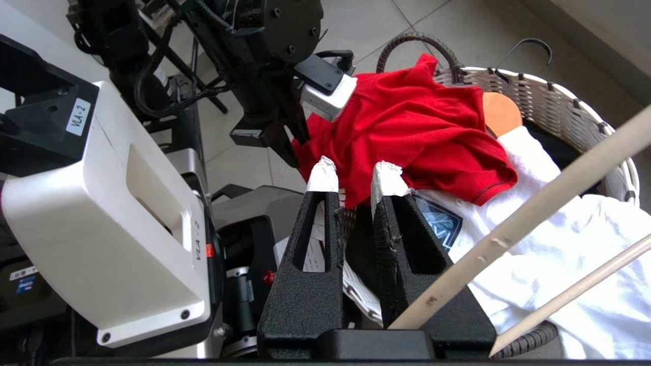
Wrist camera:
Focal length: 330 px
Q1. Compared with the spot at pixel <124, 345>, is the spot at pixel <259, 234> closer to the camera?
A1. No.

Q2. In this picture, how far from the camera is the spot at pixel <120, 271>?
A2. About 31.5 cm from the camera.

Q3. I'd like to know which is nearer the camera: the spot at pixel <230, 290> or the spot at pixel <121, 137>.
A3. The spot at pixel <121, 137> is the nearer one.

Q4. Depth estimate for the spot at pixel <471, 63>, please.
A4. The spot at pixel <471, 63> sits about 86.7 cm away.

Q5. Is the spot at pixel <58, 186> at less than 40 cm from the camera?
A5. Yes.

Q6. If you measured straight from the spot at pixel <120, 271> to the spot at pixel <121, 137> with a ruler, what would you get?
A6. Around 12.9 cm, point to point.

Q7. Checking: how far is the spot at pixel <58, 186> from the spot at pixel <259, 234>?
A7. 44.1 cm

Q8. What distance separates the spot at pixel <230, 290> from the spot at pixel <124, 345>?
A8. About 25.6 cm.

